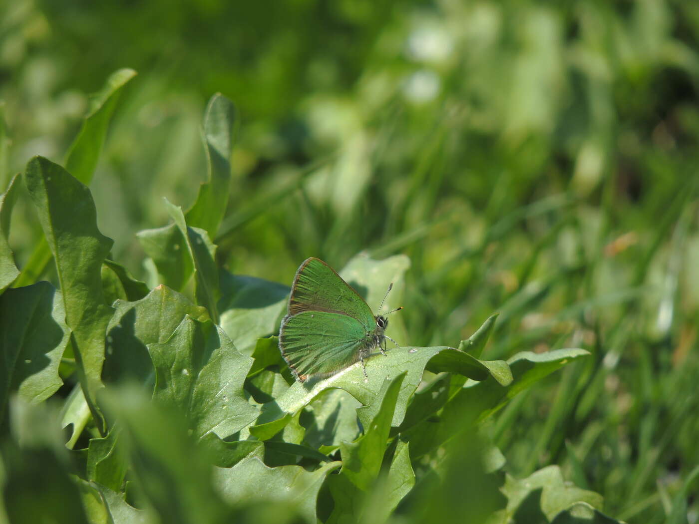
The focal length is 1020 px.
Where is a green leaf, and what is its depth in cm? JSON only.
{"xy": [75, 263], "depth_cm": 15.1}
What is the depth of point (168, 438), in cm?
10.8
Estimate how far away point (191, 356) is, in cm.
14.3
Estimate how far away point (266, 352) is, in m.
0.161
